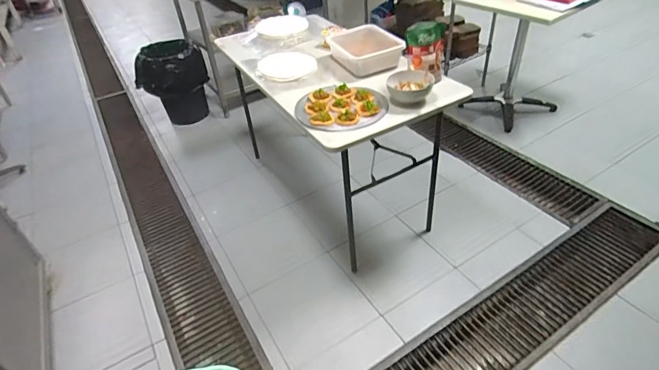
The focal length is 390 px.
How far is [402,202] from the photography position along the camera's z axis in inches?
81.64

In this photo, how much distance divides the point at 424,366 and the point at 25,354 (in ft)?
4.548

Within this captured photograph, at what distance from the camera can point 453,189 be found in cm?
225.1

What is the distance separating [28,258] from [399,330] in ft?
5.101

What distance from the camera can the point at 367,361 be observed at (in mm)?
1475

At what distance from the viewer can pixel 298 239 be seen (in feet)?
6.543

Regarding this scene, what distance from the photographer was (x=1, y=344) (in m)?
1.189

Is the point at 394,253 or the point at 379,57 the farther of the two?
the point at 394,253

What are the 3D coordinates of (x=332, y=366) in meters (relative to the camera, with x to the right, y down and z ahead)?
(0.010, 0.694, 1.484)

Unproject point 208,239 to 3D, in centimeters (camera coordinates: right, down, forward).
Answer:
(-64.6, 29.1, 207.2)

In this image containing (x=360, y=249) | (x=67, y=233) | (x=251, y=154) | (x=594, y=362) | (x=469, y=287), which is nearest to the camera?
(x=594, y=362)

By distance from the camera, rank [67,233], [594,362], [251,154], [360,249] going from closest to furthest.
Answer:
[594,362]
[360,249]
[67,233]
[251,154]

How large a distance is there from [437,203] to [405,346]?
0.995 m

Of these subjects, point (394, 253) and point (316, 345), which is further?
point (394, 253)

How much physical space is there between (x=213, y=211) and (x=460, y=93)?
4.942 ft

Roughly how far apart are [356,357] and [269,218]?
0.924 m

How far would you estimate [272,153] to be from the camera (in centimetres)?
256.1

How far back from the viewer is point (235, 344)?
68.35 inches

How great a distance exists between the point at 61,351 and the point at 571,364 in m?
2.065

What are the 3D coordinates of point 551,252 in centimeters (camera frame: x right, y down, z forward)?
(107.8, 33.0, 188.3)

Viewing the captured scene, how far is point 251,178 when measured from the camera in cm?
249.7

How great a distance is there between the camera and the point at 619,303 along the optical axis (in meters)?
1.599

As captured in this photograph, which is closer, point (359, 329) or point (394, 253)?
point (359, 329)
